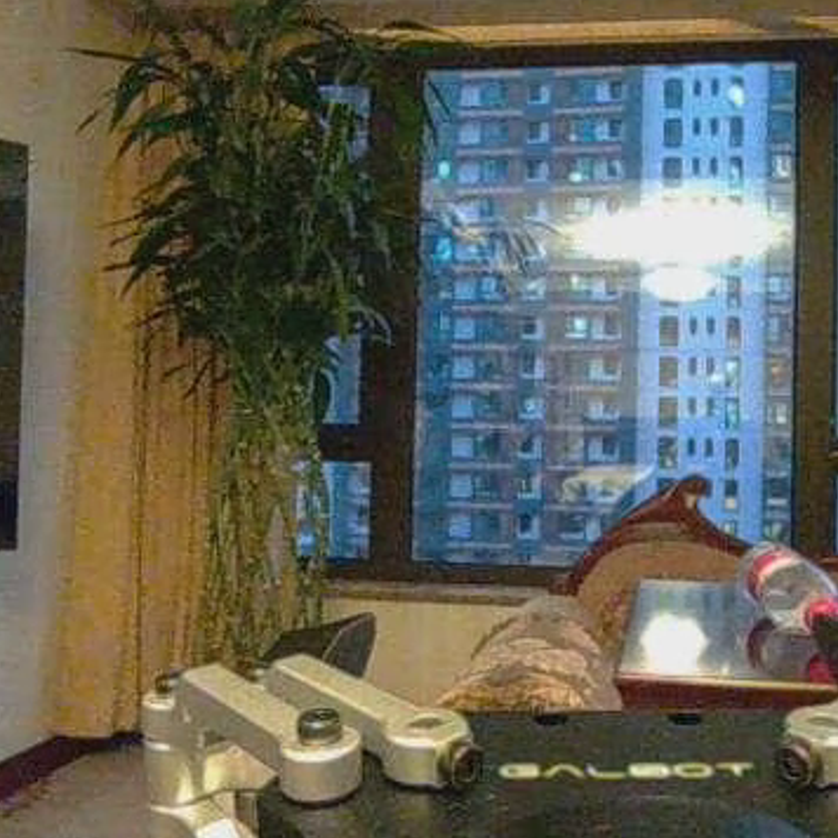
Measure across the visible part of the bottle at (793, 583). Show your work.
Real span ≈ 6.4 cm
Opposite edges: (766, 612), (814, 563)
Span in pixels = √((814 − 766)² + (612 − 563)²) = 69 px
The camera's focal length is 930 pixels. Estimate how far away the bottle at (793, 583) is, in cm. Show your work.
Distance from the camera = focal length × real span / span in pixels = 930 × 6.4 / 69 = 86.3 cm
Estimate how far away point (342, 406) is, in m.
3.018
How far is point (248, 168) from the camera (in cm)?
202.6
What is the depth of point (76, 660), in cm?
255.2
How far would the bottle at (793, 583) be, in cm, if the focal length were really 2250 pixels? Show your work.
Distance from the camera = focal length × real span / span in pixels = 2250 × 6.4 / 69 = 208.7 cm
